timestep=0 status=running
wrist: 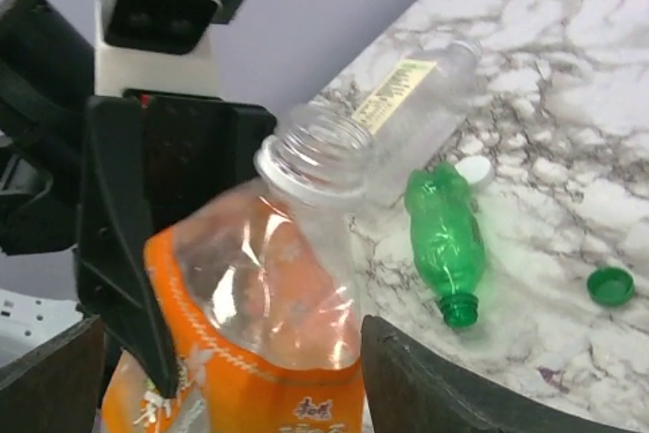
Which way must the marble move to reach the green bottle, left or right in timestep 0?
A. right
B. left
B. left
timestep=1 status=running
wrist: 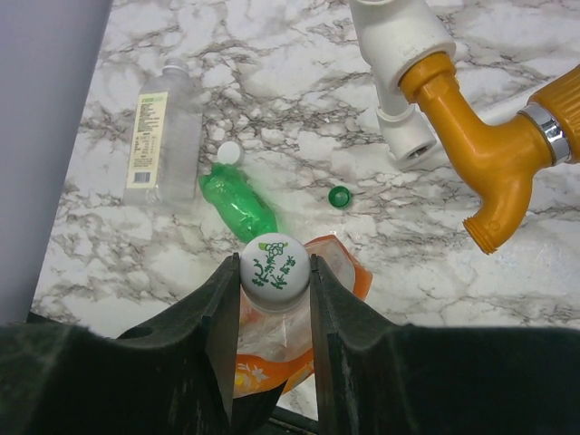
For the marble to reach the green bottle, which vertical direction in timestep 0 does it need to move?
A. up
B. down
B. down
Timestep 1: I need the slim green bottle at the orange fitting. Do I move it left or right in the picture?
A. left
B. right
B. right
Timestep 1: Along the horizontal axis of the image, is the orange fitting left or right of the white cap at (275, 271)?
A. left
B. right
B. right
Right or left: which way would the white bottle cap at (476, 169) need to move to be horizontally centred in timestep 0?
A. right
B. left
B. left
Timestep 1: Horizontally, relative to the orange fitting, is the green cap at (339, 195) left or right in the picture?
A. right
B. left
B. left
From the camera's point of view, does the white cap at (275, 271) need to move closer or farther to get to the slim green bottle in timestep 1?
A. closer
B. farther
B. farther
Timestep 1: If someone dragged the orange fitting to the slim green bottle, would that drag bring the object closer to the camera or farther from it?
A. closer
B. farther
B. farther
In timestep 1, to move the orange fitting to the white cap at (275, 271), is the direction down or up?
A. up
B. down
B. down
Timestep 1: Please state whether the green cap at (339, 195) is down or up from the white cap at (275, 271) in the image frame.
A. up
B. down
A. up
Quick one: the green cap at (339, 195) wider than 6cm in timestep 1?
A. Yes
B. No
B. No
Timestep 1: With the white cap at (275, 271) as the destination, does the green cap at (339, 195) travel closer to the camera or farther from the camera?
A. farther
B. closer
B. closer
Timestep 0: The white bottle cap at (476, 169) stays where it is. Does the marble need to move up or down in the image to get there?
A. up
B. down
B. down
